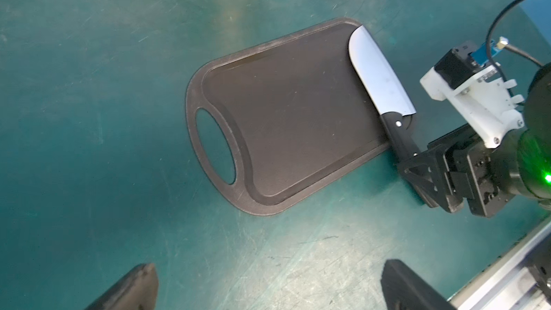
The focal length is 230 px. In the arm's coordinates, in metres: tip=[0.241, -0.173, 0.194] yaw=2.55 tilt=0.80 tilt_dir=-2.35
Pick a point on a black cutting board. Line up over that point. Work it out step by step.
Black cutting board: pixel (282, 93)
Where the gripper would land: (242, 227)
Error right in the picture ≈ 0.049 m
Error up in the picture ≈ 0.156 m
Picture right, in the arm's axes = (cos(yaw), sin(yaw)) = (cos(2.55), sin(2.55)) = (-0.830, 0.558)
Picture up, in the arm's axes = (-sin(yaw), cos(yaw)) = (-0.558, -0.830)
Move = error right × picture right + error up × picture up = 0.049 × (-0.830, 0.558) + 0.156 × (-0.558, -0.830) = (-0.128, -0.102) m
Target = tip + move = (0.241, -0.173) + (-0.128, -0.102) = (0.113, -0.275) m
Distance to move = √((-0.128)² + (-0.102)²) = 0.164 m
Already lined up (within 0.02 m)? 0.164 ≥ 0.02, so no
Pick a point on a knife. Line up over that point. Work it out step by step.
Knife: pixel (389, 96)
Where the gripper would land: (242, 227)
Error right in the picture ≈ 0.208 m
Error up in the picture ≈ 0.162 m
Picture right, in the arm's axes = (cos(yaw), sin(yaw)) = (cos(2.55), sin(2.55)) = (-0.830, 0.558)
Picture up, in the arm's axes = (-sin(yaw), cos(yaw)) = (-0.558, -0.830)
Move = error right × picture right + error up × picture up = 0.208 × (-0.830, 0.558) + 0.162 × (-0.558, -0.830) = (-0.263, -0.018) m
Target = tip + move = (0.241, -0.173) + (-0.263, -0.018) = (-0.022, -0.191) m
Distance to move = √((-0.263)² + (-0.018)²) = 0.264 m
Already lined up (within 0.02 m)? 0.264 ≥ 0.02, so no
